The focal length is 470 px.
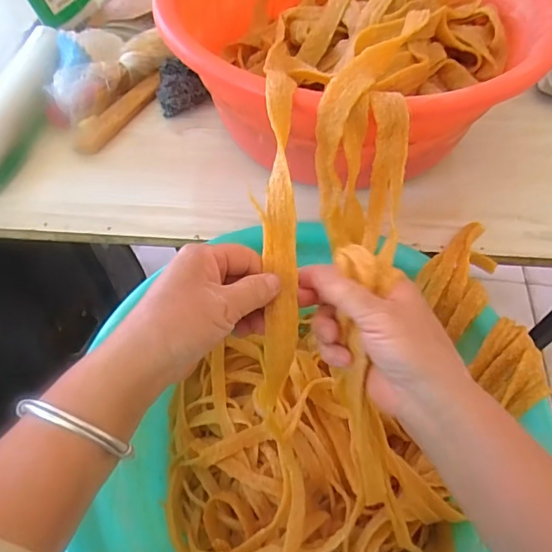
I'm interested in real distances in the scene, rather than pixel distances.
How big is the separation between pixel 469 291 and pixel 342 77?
0.239m

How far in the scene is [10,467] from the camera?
23.9 cm

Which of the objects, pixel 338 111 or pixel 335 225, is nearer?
pixel 338 111

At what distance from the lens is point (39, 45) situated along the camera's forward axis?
0.654 m

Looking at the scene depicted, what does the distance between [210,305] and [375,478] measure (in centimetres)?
19.8

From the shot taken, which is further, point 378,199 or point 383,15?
point 383,15

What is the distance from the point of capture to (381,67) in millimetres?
444

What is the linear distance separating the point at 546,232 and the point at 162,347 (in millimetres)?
467

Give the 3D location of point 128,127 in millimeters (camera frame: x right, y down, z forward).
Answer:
(-196, -197, 622)

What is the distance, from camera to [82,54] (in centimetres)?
64.6

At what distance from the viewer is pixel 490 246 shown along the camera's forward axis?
51.9cm

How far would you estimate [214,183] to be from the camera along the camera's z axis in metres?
0.618

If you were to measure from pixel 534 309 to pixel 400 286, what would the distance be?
4.241 ft

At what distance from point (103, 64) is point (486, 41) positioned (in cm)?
48.9

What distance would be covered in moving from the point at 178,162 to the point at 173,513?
420mm

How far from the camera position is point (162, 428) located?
1.798 feet

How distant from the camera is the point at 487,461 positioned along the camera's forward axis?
0.932 feet

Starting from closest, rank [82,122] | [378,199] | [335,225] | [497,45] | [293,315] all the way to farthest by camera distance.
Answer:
[293,315] → [378,199] → [335,225] → [497,45] → [82,122]

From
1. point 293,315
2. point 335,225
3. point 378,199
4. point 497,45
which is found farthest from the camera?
point 497,45

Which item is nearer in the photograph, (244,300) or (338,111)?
(244,300)

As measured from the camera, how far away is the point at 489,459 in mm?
283

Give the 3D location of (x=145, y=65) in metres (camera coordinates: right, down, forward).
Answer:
(-0.185, -0.298, 0.664)

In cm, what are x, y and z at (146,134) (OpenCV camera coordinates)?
(-17.3, -18.8, 62.5)
